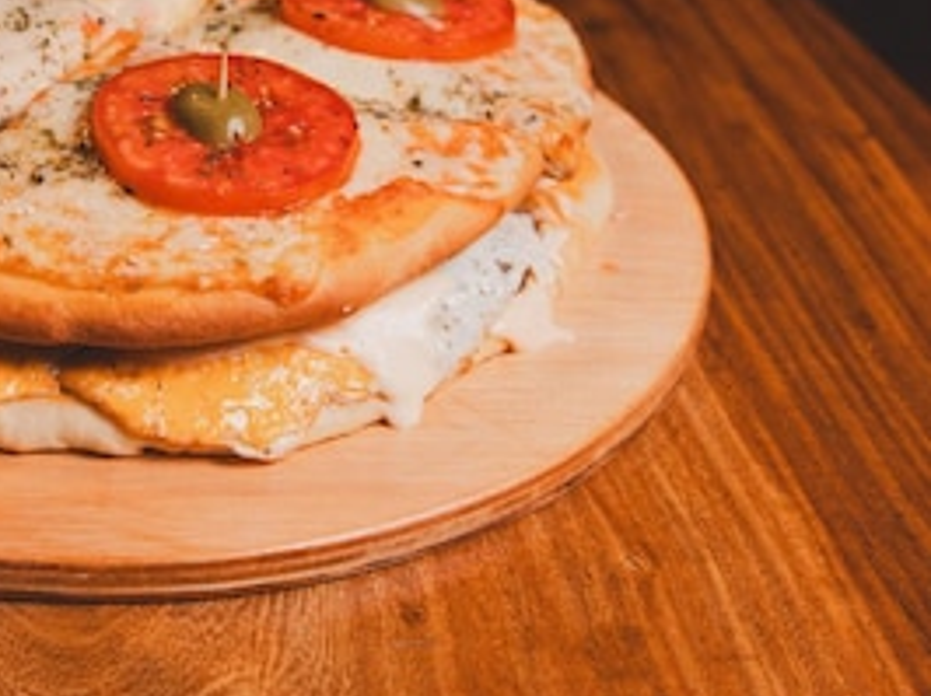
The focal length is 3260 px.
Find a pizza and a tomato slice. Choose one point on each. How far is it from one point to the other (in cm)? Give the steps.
Pizza: at (117, 180), depth ≈ 82.0 cm
Tomato slice: at (225, 169), depth ≈ 81.0 cm
Gap in the image plane ≈ 2.7 cm
Depth gap = 82.0 - 81.0 = 1.0 cm
Distance = sqrt(gap in the image plane^2 + depth gap^2) = sqrt(2.7^2 + 1.0^2) = 2.9 cm
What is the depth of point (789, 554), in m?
0.789
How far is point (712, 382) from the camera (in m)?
0.856
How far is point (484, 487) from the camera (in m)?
0.794
